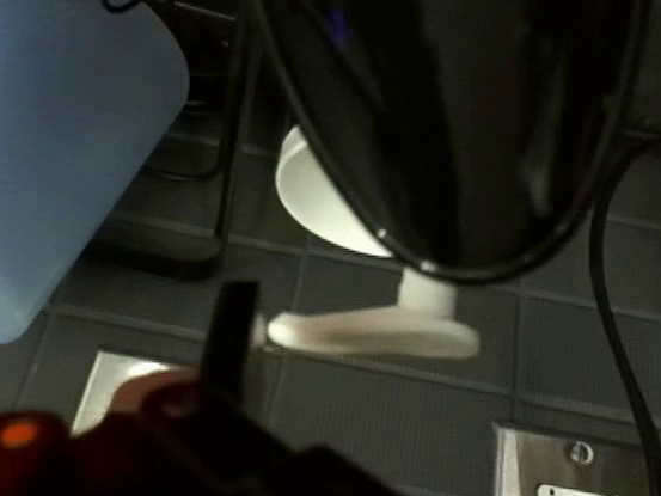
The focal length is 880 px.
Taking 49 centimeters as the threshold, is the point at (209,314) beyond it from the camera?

no

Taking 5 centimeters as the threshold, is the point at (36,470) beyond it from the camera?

yes

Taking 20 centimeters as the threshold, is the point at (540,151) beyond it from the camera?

no

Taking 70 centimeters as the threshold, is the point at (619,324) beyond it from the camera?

no

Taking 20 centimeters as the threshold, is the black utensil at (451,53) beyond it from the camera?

no

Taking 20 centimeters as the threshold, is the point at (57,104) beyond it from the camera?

yes

